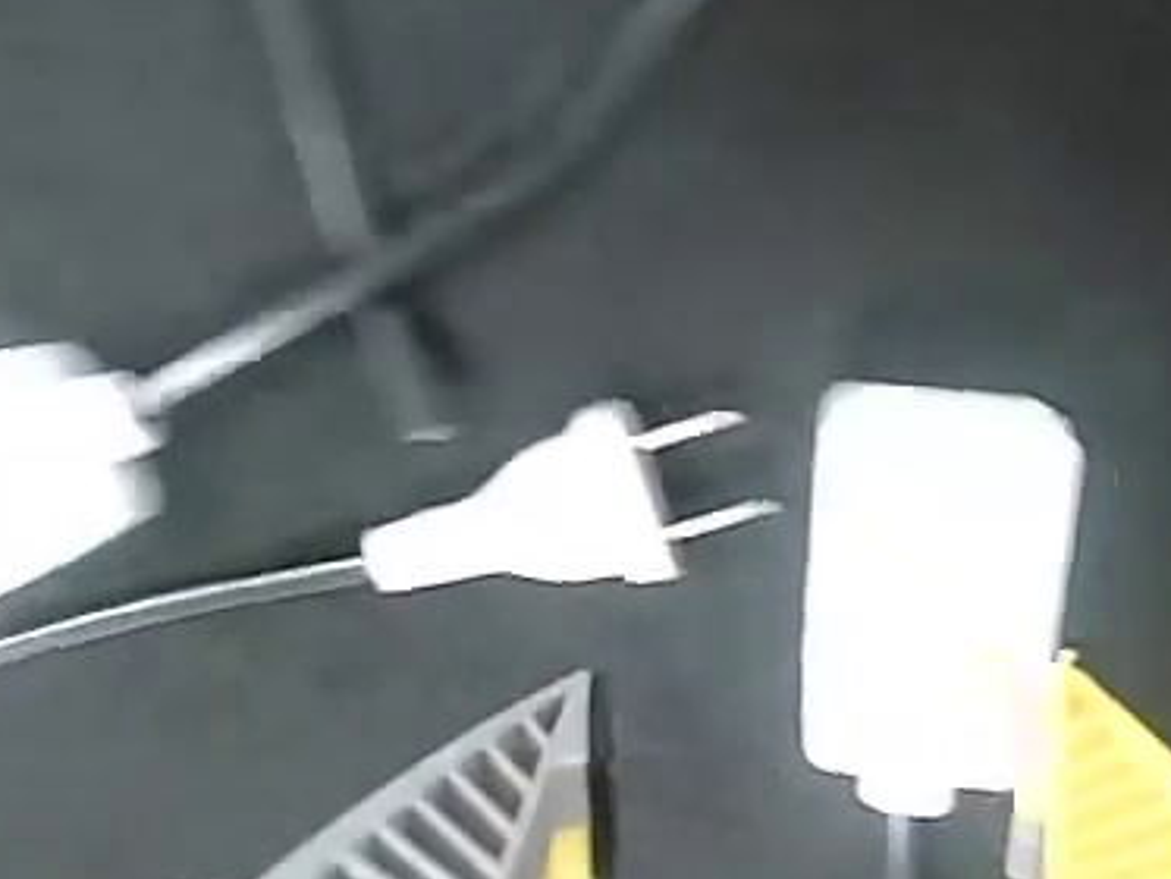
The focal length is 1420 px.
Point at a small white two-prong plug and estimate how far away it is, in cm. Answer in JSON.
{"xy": [563, 516], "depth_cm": 18.6}
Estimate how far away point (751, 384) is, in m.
0.193
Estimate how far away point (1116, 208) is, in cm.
18.3
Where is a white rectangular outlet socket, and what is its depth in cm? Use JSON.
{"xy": [940, 582], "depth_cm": 17.4}
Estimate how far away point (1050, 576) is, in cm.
17.3
